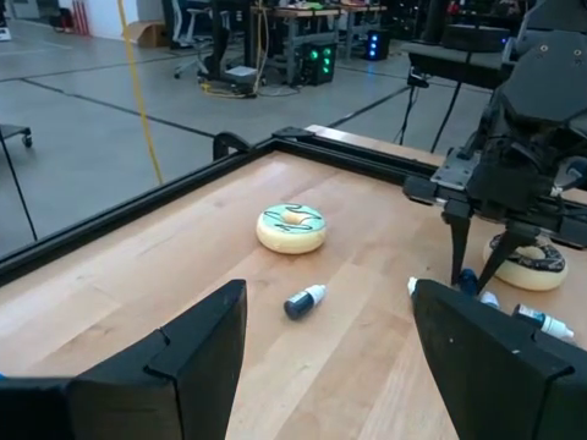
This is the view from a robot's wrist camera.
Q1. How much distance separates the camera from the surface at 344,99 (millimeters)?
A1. 4120 millimeters.

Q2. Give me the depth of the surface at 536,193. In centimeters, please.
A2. 33.6 centimeters.

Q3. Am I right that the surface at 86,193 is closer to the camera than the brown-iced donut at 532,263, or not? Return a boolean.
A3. False

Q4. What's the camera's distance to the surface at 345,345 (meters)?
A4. 0.338 meters.

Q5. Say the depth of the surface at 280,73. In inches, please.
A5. 183.4 inches.

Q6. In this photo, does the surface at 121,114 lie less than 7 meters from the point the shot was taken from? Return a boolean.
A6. True

